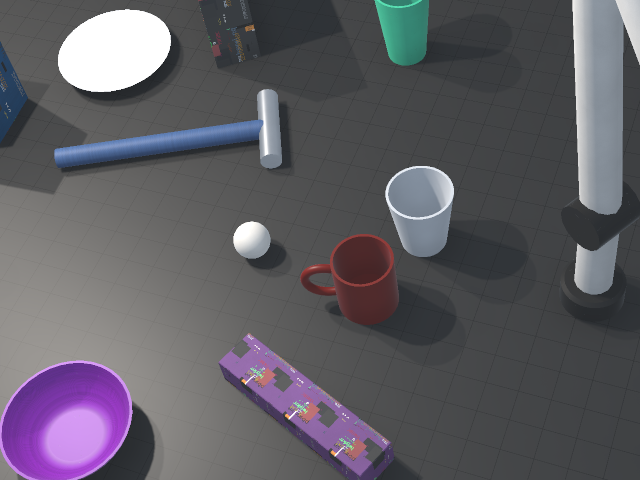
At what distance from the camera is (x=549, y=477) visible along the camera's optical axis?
3.629 ft

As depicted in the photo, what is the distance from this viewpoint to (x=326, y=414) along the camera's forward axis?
1.137 metres

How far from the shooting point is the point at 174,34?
1556 mm

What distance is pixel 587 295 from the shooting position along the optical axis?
1182 millimetres

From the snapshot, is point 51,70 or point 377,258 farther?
point 51,70

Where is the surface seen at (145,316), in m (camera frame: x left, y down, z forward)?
(0.199, 0.087, 1.283)

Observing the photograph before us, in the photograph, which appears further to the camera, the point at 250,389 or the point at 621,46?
the point at 250,389

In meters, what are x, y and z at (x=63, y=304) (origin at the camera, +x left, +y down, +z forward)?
(0.298, 0.075, 1.308)

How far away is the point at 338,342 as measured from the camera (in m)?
1.229

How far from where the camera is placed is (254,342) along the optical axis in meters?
1.199

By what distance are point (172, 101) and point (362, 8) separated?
29.1 cm

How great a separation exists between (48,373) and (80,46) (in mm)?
533

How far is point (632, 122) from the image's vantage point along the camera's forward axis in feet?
4.451

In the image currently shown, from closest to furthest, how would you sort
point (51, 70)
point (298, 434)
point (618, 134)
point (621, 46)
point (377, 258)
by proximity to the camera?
point (621, 46) → point (618, 134) → point (298, 434) → point (377, 258) → point (51, 70)

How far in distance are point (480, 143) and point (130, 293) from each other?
0.457 metres

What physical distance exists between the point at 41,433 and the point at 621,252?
2.179ft

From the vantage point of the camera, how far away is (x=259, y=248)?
1.284m
